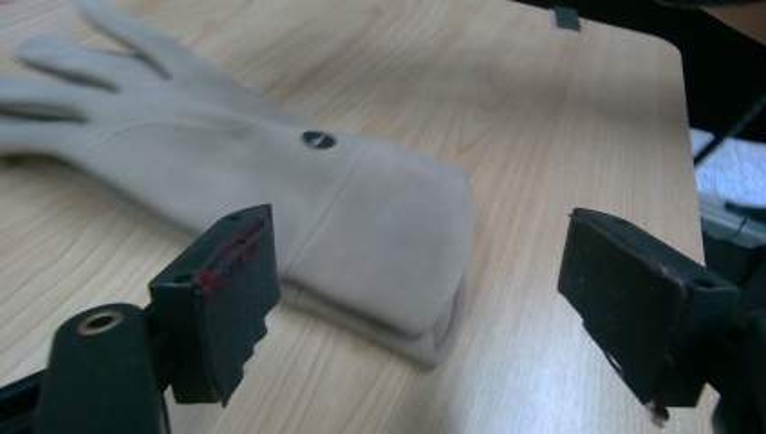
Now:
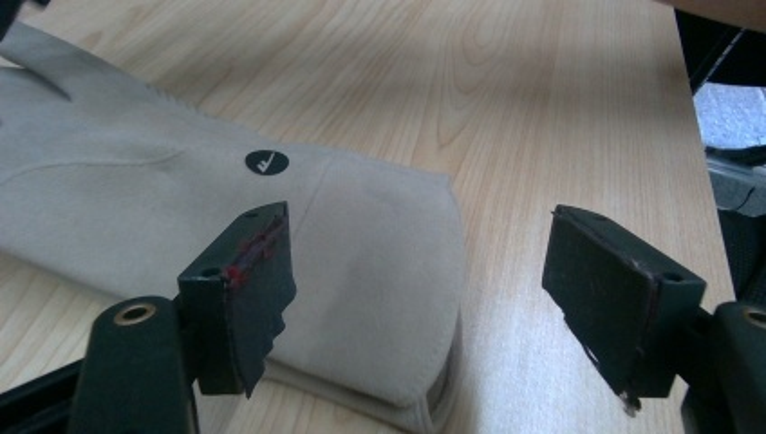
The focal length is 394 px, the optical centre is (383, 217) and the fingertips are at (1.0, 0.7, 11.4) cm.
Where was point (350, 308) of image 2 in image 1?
[376, 254]
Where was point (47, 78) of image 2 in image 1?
[155, 63]
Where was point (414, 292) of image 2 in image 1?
[430, 248]
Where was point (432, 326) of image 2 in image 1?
[441, 274]
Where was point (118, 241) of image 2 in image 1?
[200, 183]
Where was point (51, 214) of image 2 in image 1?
[149, 160]
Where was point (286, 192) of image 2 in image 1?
[330, 164]
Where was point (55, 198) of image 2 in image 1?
[156, 145]
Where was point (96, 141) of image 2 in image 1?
[188, 110]
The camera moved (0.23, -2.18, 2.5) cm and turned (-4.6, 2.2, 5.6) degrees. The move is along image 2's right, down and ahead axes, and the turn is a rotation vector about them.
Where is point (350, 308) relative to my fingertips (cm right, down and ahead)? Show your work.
In image 1: (376, 254)
Lens distortion: small
Without the rotation = (376, 254) rotated by (4.6, -2.2, -5.6) degrees = (363, 224)
Shift in y = 224 - 308 = -84 px
Pixels from centre = 224 - 217 = 7 px
Depth = (focal length * move down - pixels from centre * move ahead) / shift = (394 * (-2.18) - 7 * 2.5) / (-84) = (-858.92 - 17.5) / (-84) = -876.42 / (-84) = 10.4 cm
Right of the camera = (x - centre x) * depth / focal length = (350 - 383) * 10.4 / 394 = -0.9 cm
Down from the camera = (y - centre y) * depth / focal length = (308 - 217) * 10.4 / 394 = 2.4 cm
From the fingertips = (right, down, depth) - fingertips = (-0.9, 2.4, 10.4) - (1.0, 0.7, 11.4) = (-1.9, 1.7, -1.0) cm
Would closing now pinch that exact spot? maybe
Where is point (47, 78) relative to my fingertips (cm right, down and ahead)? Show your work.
In image 1: (155, 63)
Lens distortion: small
Without the rotation = (155, 63) rotated by (4.6, -2.2, -5.6) degrees = (110, 46)
Shift in x = 110 - 47 = 63 px
Pixels from centre = 110 - 383 = -273 px
Depth = (focal length * move right - pixels from centre * move ahead) / shift = (394 * 0.23 - (-273) * 2.5) / 63 = (90.62 - (-682.5)) / 63 = 773.12 / 63 = 12.3 cm
Right of the camera = (x - centre x) * depth / focal length = (47 - 383) * 12.3 / 394 = -10.5 cm
Down from the camera = (y - centre y) * depth / focal length = (78 - 217) * 12.3 / 394 = -4.3 cm
From the fingertips = (right, down, depth) - fingertips = (-10.5, -4.3, 12.3) - (1.0, 0.7, 11.4) = (-11.5, -5.0, 0.9) cm
Would closing now pinch that exact spot? no
